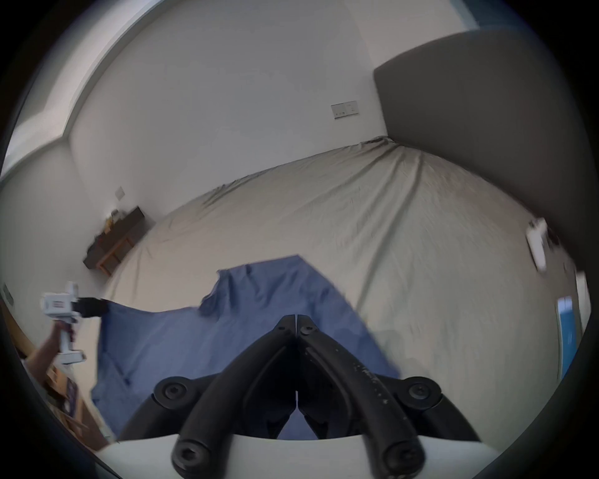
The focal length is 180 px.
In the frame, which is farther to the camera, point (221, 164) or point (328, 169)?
point (221, 164)

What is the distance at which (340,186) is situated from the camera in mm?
568

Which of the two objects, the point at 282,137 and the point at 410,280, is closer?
the point at 410,280

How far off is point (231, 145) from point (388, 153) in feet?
3.222

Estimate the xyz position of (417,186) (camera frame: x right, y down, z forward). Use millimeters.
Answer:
(342, -154, 428)

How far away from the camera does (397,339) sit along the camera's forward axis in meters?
0.180

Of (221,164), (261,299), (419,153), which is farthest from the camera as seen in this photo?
(221,164)

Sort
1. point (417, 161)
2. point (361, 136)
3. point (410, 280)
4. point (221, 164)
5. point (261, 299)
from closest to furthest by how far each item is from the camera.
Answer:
point (410, 280) < point (261, 299) < point (417, 161) < point (361, 136) < point (221, 164)

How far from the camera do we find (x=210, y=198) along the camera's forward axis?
3.427 feet

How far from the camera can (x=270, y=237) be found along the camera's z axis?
45.4 cm

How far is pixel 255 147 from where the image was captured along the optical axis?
1065mm

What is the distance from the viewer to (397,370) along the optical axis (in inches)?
5.89

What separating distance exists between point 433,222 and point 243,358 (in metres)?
0.404

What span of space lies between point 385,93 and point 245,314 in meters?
1.238

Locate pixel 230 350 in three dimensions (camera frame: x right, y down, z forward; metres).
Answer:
(-0.109, 0.172, 0.229)

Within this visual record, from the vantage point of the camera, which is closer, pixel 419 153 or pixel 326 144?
pixel 419 153

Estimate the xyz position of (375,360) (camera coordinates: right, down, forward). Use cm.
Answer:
(8.9, 14.1, 16.4)

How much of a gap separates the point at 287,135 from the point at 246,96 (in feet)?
1.278

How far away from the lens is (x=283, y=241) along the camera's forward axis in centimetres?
42.4

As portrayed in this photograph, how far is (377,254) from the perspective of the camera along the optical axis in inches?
11.79

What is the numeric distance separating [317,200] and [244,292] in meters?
0.350

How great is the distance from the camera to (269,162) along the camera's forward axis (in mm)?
1132

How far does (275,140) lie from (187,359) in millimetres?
1192
